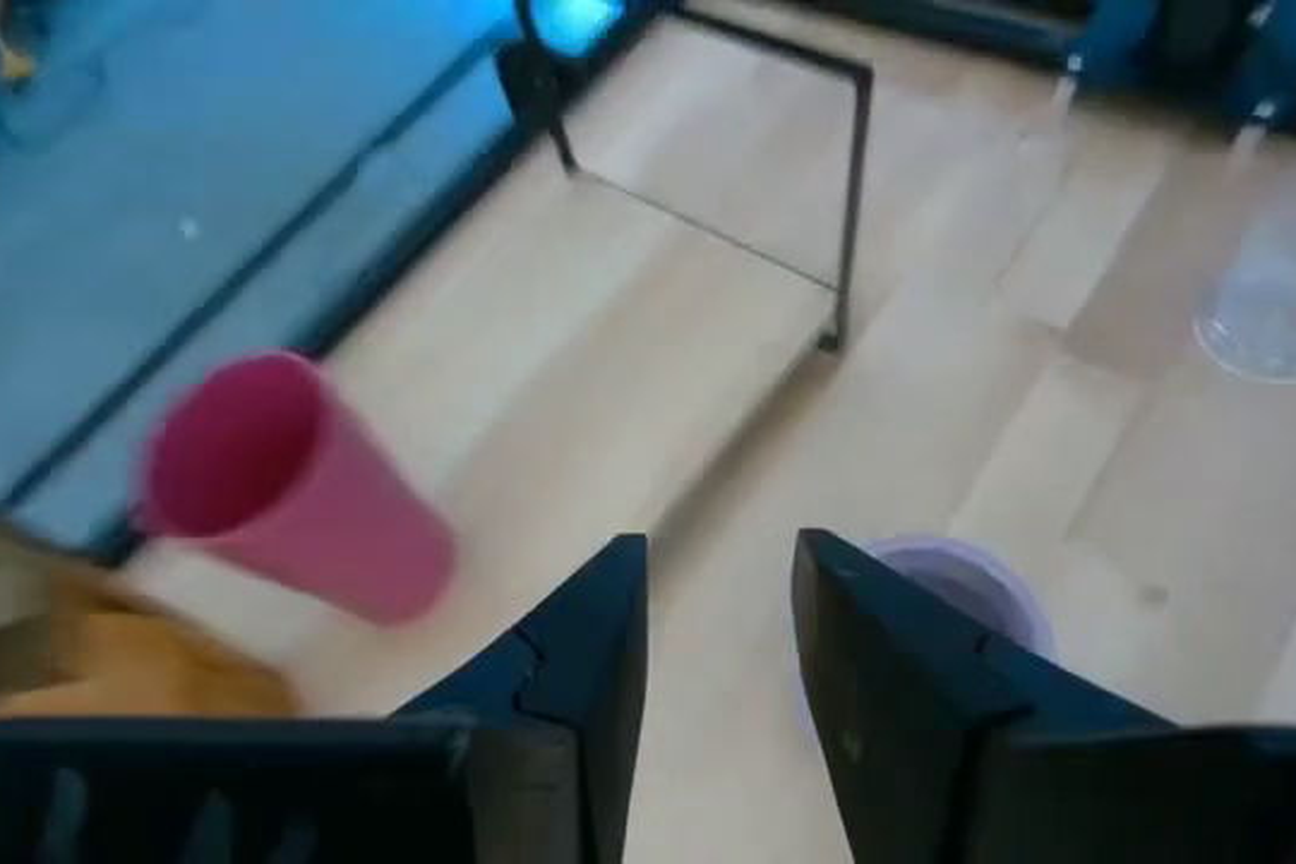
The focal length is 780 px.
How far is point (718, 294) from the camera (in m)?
0.430
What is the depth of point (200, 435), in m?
0.282
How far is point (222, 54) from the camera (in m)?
2.175
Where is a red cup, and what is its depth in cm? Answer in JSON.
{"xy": [260, 433], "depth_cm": 29.4}
